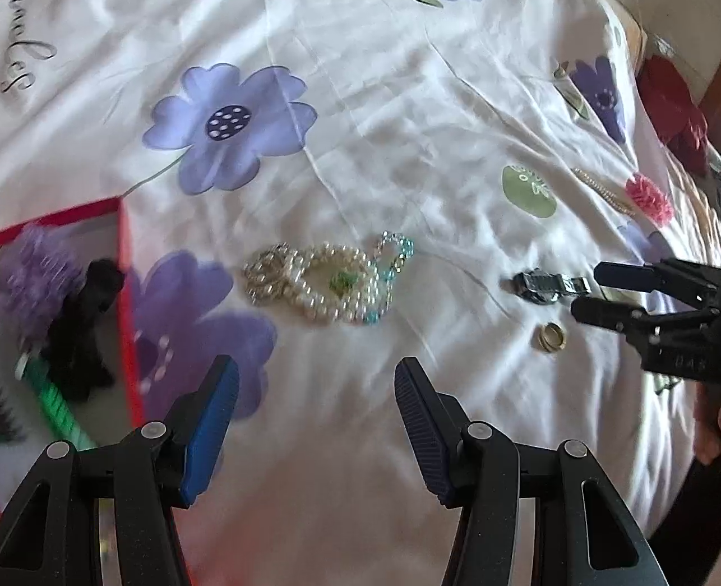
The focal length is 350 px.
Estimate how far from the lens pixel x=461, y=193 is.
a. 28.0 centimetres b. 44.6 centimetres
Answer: a
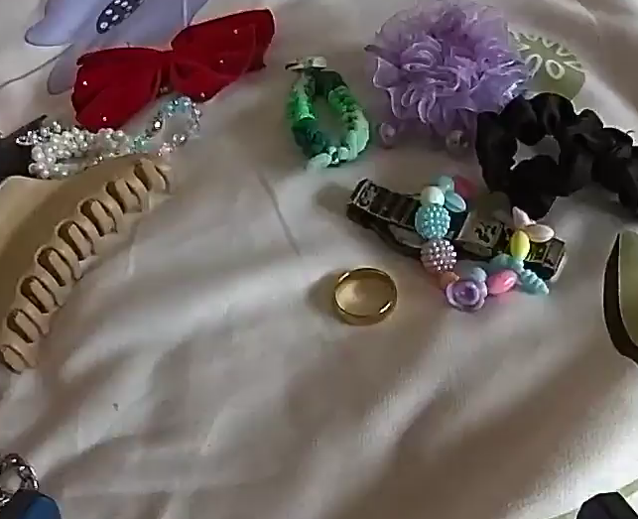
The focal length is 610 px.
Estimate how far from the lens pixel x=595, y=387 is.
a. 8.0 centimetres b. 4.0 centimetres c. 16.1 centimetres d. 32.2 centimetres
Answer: c
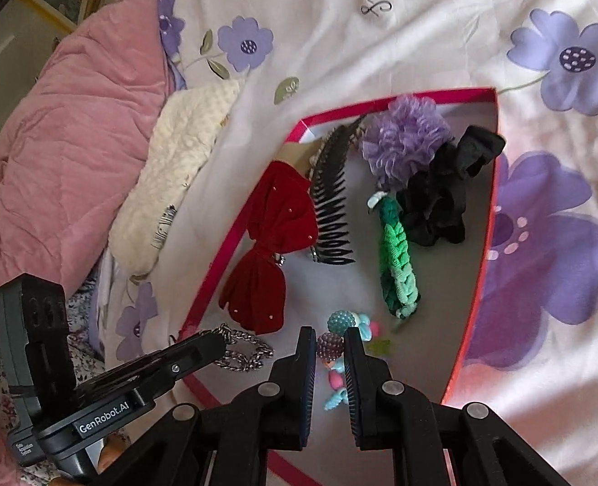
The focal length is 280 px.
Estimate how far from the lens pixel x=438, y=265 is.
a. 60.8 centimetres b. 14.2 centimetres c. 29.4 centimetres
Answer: b
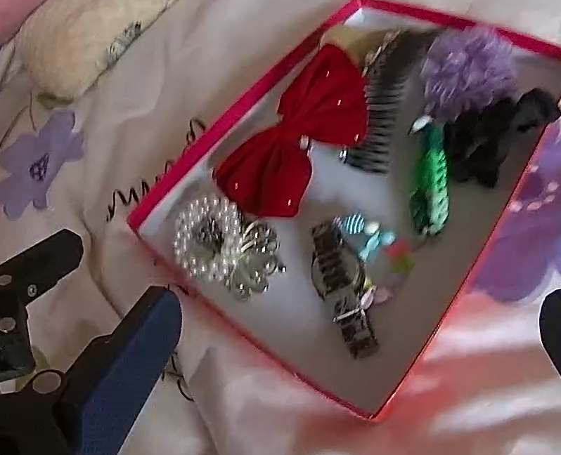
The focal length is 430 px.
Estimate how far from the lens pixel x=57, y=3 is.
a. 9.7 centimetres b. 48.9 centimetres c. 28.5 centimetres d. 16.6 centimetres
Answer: b
